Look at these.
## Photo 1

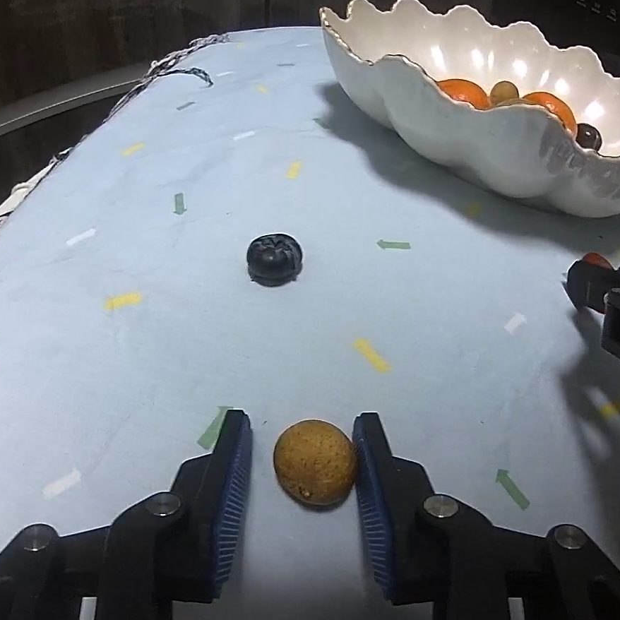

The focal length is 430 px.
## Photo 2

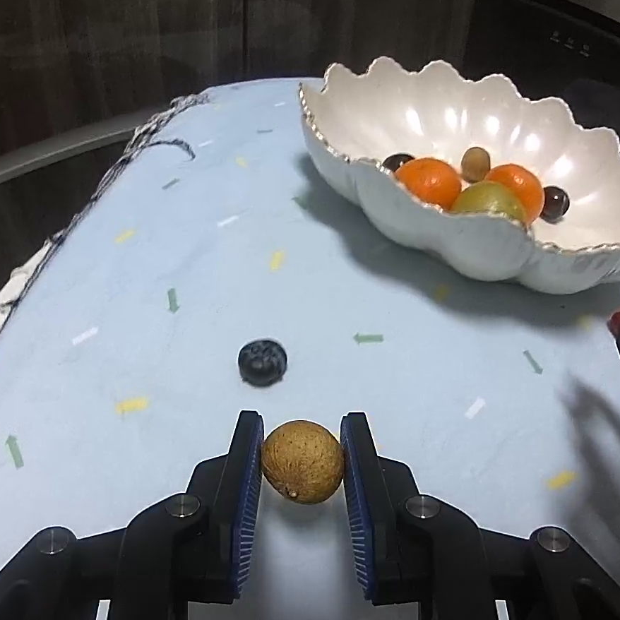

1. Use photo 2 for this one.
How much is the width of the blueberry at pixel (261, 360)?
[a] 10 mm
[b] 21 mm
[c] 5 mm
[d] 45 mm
[b]
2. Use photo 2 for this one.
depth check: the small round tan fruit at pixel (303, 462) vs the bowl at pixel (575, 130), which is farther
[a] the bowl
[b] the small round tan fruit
[a]
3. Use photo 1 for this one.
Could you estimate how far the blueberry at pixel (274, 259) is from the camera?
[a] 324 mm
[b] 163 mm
[b]
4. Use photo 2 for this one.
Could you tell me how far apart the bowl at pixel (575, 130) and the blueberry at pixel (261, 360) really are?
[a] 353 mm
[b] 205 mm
[a]
